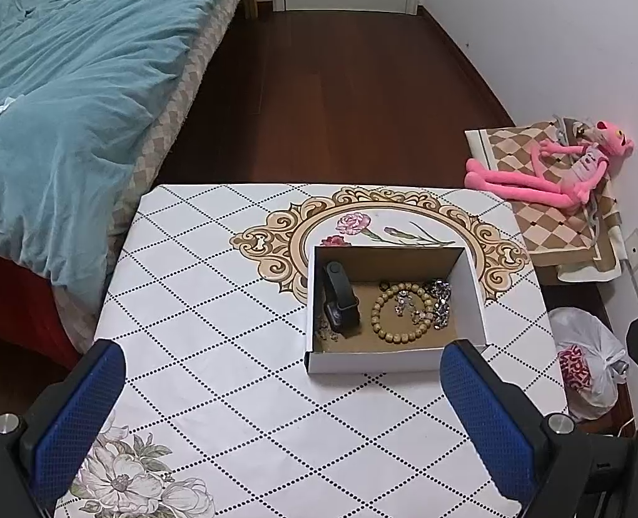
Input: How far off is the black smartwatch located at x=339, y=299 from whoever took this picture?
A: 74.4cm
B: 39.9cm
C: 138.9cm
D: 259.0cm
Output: B
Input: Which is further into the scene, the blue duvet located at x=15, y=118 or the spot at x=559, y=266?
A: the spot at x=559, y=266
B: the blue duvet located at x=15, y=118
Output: A
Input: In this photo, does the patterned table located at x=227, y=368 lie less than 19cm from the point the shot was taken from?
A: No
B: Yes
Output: A
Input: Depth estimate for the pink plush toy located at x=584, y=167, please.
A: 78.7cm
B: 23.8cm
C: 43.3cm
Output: A
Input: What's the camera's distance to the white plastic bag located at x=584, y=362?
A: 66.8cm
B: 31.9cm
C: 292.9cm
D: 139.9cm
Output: A
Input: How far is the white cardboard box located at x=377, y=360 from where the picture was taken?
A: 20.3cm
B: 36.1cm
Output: B
